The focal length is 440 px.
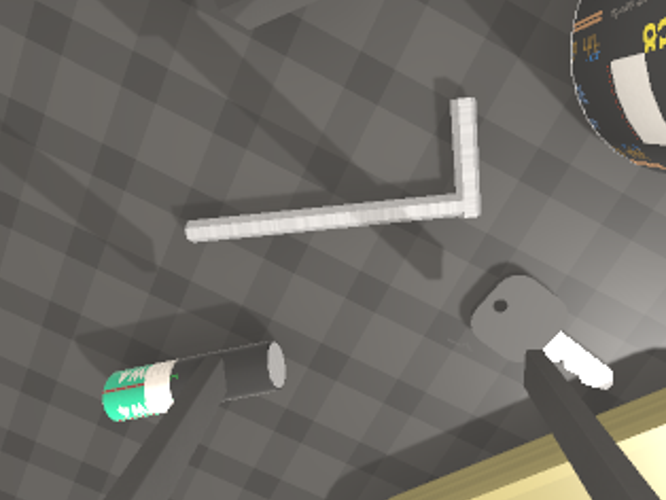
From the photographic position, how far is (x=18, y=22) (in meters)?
0.117

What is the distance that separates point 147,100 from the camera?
11.8 cm

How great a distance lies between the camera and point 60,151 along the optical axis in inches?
4.94

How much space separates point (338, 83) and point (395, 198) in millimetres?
33

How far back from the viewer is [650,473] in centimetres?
13.0

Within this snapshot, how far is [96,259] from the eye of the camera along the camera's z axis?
13.4 centimetres

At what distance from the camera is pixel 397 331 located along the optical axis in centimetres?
12.9

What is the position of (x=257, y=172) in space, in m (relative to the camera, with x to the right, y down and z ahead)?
(-0.020, -0.022, 0.120)

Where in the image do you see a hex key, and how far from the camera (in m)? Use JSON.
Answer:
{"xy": [370, 210], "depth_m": 0.114}

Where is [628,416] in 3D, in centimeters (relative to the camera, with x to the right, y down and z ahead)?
(8.8, 4.9, 12.3)

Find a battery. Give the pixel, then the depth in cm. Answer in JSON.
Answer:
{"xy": [170, 378], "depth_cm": 12.8}

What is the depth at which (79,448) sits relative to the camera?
0.156 m

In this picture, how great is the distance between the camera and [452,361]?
0.130 metres
